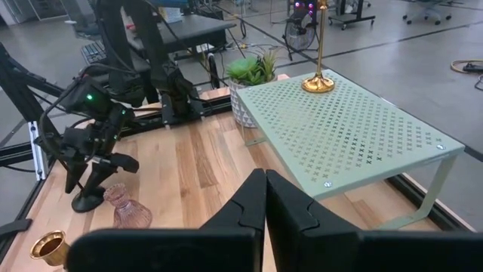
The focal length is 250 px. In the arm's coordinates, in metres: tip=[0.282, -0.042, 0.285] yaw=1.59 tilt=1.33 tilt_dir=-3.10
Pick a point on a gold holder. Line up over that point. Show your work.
Gold holder: at (318, 84)
Where the gripper would land: below the picture
Offset right in the picture ≈ 0.129 m
Offset up in the picture ≈ 0.388 m
Picture right, in the arm's axes = (cos(yaw), sin(yaw)) = (cos(1.59), sin(1.59)) = (-0.019, 1.000)
Picture up, in the arm's axes = (-sin(yaw), cos(yaw)) = (-1.000, -0.019)
Move = offset right × picture right + offset up × picture up = 0.129 × (-0.019, 1.000) + 0.388 × (-1.000, -0.019) = (-0.390, 0.122) m
Goal = tip + move = (0.282, -0.042) + (-0.390, 0.122) = (-0.108, 0.080) m
Length of the move = √((-0.390)² + 0.122²) = 0.409 m
Already lined up (within 0.02 m)? 0.409 ≥ 0.02, so no
